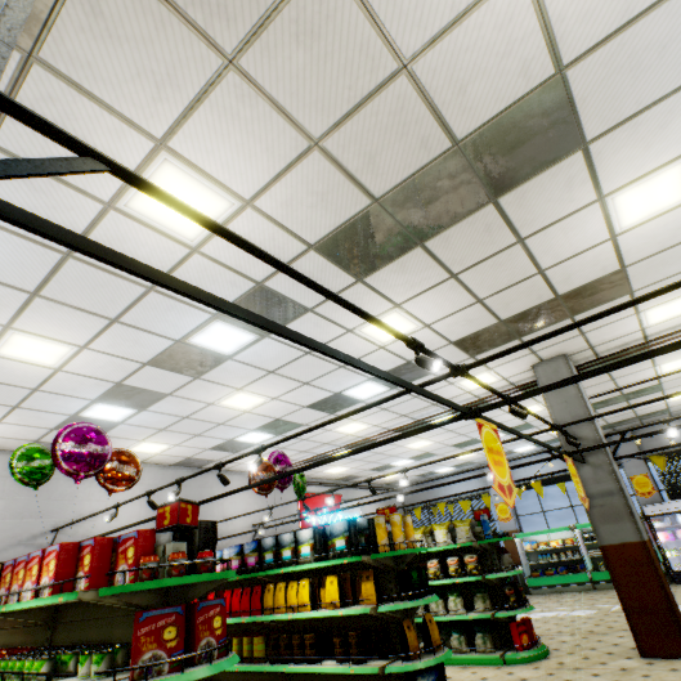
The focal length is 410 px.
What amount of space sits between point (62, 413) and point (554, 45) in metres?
8.88

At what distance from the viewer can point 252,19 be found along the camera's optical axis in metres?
2.72

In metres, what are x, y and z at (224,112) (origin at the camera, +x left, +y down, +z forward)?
(0.88, -1.74, 3.22)

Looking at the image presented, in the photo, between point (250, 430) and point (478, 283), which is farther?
point (250, 430)

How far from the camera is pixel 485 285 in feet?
18.7

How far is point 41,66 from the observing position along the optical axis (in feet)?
9.22

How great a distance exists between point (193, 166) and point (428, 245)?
263 centimetres

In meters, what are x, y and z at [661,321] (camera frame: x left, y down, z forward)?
(-5.86, -0.34, 7.44)

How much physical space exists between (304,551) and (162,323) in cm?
383

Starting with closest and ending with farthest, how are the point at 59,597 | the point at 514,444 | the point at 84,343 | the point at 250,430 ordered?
the point at 59,597 → the point at 84,343 → the point at 250,430 → the point at 514,444

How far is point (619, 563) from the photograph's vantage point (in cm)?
660

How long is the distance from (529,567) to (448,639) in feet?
32.6

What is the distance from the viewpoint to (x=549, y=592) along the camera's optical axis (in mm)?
14436

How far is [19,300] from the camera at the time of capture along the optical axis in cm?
480

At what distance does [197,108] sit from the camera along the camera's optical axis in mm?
3168

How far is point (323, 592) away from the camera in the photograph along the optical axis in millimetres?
5757

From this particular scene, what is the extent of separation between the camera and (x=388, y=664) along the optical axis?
15.9 feet

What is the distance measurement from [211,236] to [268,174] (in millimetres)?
975

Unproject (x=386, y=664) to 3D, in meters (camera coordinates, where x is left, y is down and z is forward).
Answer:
(-0.56, 3.88, 4.80)

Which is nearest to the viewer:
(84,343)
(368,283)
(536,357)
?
(368,283)

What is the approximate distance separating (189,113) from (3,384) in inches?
226

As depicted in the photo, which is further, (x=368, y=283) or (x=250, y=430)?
(x=250, y=430)

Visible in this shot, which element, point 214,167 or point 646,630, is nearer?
point 214,167
